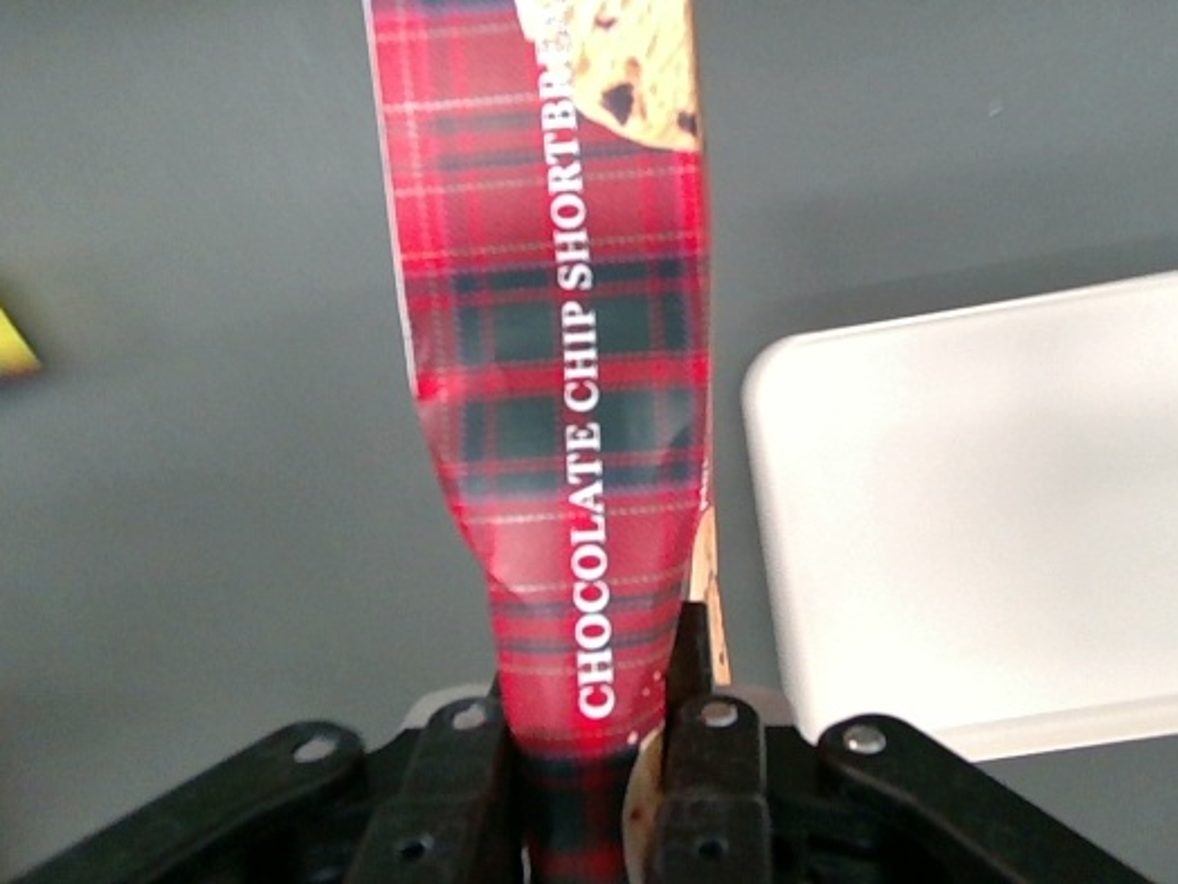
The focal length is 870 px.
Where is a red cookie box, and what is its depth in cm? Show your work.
Pixel: (556, 370)
Opposite edges: (416, 413), (708, 378)
Span in the image = sqrt((708 - 416)**2 + (413 - 378)**2) = 294 px
True span ~ 3.6 cm
Distance = focal length * true span / span in the image = 870 * 3.6 / 294 = 10.7 cm
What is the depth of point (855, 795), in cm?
10.1
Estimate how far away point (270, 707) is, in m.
0.516
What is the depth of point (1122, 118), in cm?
43.6
